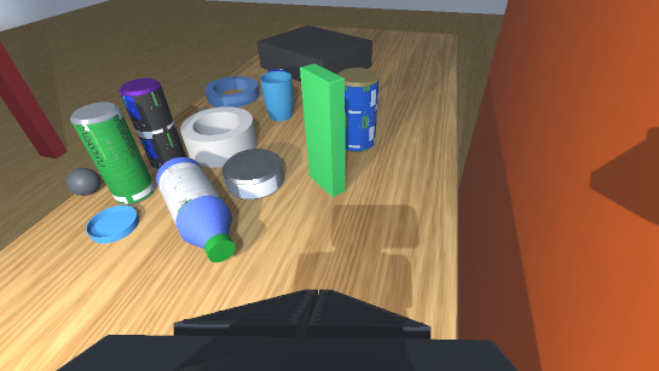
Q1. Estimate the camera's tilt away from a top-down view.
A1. Roughly 50°.

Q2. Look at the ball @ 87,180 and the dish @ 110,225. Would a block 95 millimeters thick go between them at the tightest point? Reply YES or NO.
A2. NO.

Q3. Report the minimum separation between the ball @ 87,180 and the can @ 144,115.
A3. Roughly 67 millimeters.

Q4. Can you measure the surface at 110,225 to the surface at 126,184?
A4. Roughly 56 millimeters.

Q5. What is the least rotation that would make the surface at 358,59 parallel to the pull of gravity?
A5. Roughly 0°.

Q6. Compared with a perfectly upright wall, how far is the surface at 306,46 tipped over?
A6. Roughly 90°.

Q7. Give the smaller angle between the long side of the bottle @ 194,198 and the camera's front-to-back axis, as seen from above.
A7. Roughly 32°.

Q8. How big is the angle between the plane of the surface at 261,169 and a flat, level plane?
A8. Roughly 1°.

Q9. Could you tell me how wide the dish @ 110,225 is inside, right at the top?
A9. Roughly 56 millimeters.

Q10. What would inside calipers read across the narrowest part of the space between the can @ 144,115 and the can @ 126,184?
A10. Roughly 25 millimeters.

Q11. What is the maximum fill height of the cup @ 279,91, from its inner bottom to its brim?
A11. Roughly 76 millimeters.

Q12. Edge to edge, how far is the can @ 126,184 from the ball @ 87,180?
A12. Roughly 23 millimeters.

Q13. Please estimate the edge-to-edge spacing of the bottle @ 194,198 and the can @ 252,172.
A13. Roughly 19 millimeters.

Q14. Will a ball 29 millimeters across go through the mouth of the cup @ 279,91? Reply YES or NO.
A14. YES.

